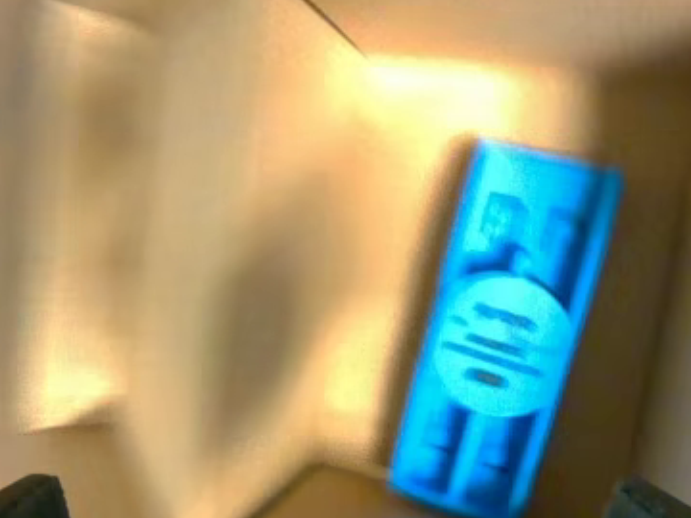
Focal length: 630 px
The nearer to the camera, of the point at x=592, y=121 and the point at x=206, y=457, is the point at x=206, y=457.
The nearer to the camera, of the point at x=404, y=442 and the point at x=20, y=240, is the point at x=404, y=442.
The camera sees the point at x=636, y=171 at a depth of 24 cm.
The distance separating the point at x=315, y=307 and the point at x=20, y=240 is roughly 18 cm.
In this image, the depth of the point at x=315, y=307 is roughly 26 cm.
